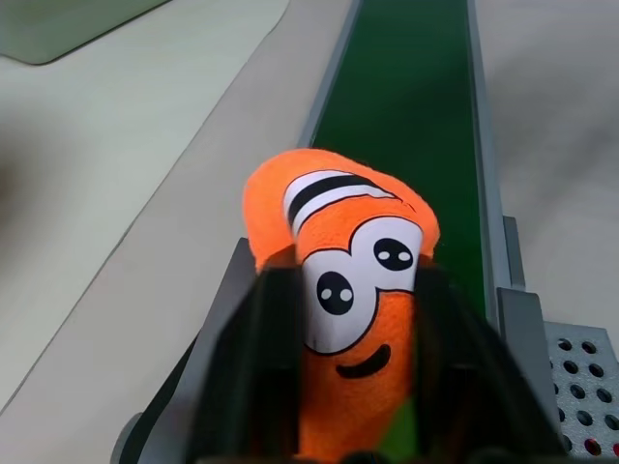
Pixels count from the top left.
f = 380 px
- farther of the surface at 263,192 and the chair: Not found.
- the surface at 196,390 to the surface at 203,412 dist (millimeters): 56
